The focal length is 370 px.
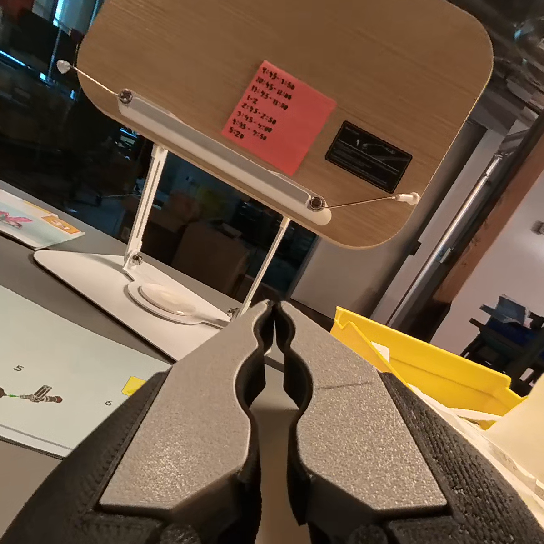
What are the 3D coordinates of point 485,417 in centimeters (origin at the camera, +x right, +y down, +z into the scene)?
(18.5, 12.6, 29.7)

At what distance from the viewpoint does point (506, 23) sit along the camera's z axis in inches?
119.60

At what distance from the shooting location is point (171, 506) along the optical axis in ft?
0.191

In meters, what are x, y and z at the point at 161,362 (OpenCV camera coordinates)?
(-0.089, 0.075, 0.287)

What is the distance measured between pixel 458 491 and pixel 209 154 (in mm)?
330

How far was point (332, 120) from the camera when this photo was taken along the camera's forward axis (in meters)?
0.362

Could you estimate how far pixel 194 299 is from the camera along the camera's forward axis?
0.456m

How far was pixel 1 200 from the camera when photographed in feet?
1.479

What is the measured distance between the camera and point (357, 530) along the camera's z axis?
0.175 feet

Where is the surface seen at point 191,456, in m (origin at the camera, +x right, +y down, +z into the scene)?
(-0.016, 0.037, 0.068)

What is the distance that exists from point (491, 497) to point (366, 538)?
0.083 ft

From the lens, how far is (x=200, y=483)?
0.205 feet

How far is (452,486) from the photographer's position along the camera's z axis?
0.201 ft

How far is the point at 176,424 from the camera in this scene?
0.251 ft
